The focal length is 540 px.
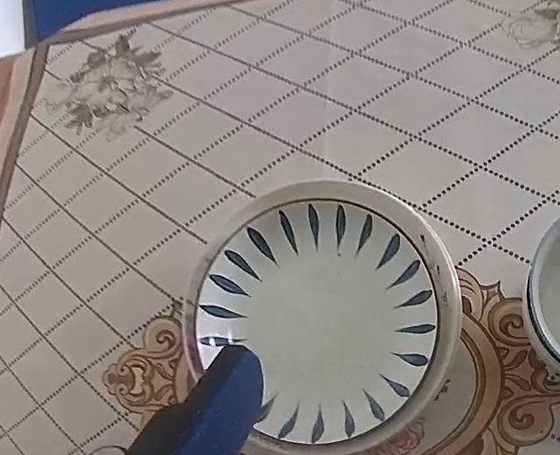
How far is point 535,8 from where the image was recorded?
17.36 inches

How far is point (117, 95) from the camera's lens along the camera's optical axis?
56.0 centimetres

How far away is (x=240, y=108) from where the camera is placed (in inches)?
19.52

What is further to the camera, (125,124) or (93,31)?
(93,31)

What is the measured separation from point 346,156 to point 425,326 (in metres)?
0.167

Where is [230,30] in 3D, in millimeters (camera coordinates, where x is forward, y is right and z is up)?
(542, -61, 205)

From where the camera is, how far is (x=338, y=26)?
1.637ft

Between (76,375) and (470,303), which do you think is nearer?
(470,303)

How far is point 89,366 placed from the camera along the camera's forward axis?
449 millimetres

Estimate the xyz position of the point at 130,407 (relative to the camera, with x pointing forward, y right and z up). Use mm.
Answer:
(423, -134, -149)

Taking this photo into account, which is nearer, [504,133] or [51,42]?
[504,133]

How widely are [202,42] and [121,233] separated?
0.217m

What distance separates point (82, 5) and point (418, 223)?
36.28 inches

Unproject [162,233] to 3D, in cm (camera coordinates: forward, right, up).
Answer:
(47.2, -10.7, -0.6)

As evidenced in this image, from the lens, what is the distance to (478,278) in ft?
1.217

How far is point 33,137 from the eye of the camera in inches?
22.98

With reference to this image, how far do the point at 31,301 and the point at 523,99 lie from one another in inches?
19.88

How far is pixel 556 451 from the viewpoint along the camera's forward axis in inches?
12.20

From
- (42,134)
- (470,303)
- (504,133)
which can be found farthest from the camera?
(42,134)

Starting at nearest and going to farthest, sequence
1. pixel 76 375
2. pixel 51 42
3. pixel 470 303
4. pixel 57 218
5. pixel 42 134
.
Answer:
1. pixel 470 303
2. pixel 76 375
3. pixel 57 218
4. pixel 42 134
5. pixel 51 42

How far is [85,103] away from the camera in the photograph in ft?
1.879

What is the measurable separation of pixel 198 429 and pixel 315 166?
367mm

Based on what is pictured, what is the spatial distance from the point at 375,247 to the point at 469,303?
81 millimetres
